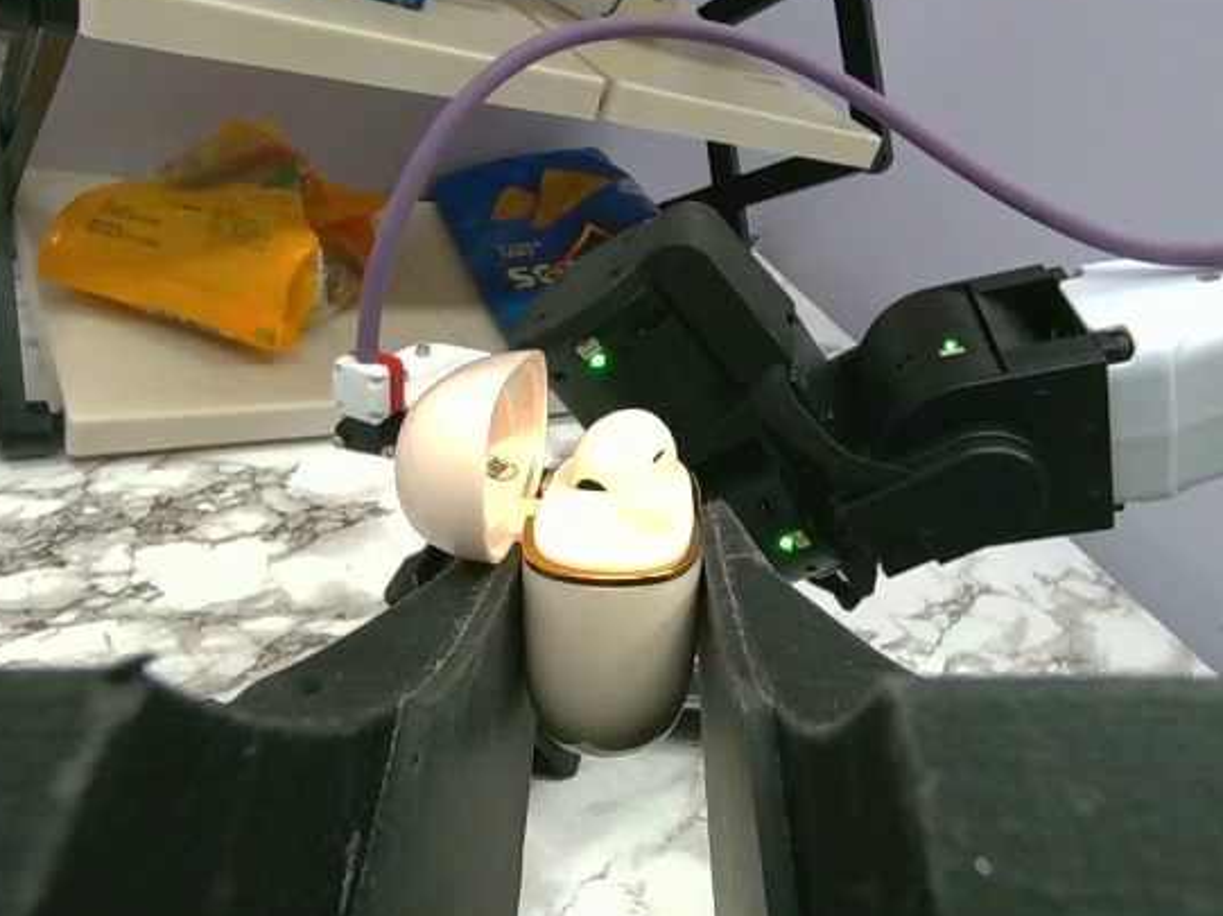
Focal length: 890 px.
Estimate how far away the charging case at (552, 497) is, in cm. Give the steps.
Actual span ≈ 5.1 cm
Endpoints: (467, 365), (684, 701)
Span in the image = √((684 - 467)² + (701 - 365)²) = 400 px
Distance = focal length × actual span / span in the image = 890 × 5.1 / 400 = 11.3 cm
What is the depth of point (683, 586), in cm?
10.6
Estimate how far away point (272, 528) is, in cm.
44.5
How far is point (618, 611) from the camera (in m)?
0.10
